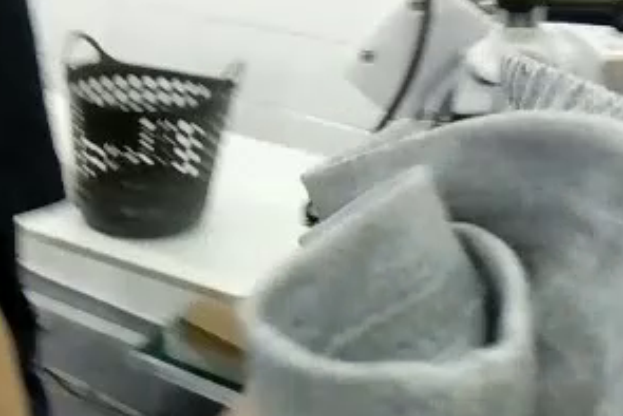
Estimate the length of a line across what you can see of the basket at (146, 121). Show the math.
Physical size ≈ 19.1 cm
Opposite edges: (73, 130), (216, 157)
Size in pixels = √((216 - 73)² + (157 - 130)²) = 146 px
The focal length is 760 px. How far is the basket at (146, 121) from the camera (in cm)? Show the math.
Depth = focal length × physical size / size in pixels = 760 × 19.1 / 146 = 99.4 cm
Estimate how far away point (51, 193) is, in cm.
40.9
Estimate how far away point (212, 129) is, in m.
0.966
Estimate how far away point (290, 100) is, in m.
1.909
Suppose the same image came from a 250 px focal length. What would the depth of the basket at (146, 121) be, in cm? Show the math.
Depth = focal length × physical size / size in pixels = 250 × 19.1 / 146 = 32.7 cm
